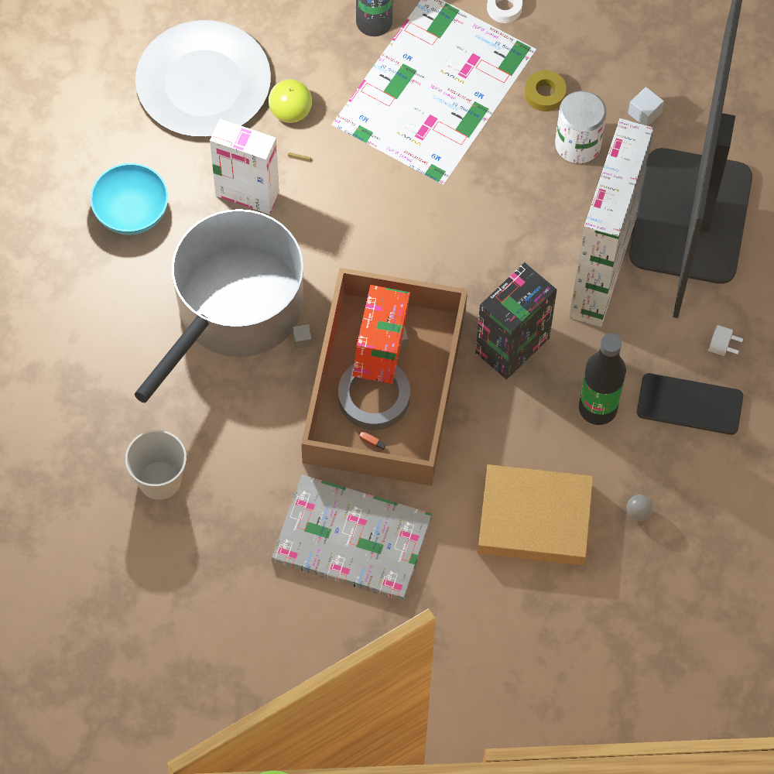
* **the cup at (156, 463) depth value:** 395 centimetres.
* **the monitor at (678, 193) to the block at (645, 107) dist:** 15 centimetres.
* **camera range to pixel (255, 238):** 407 centimetres.
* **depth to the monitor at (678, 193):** 414 centimetres.
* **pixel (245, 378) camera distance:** 401 centimetres.
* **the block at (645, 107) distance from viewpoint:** 417 centimetres.
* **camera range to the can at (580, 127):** 408 centimetres.
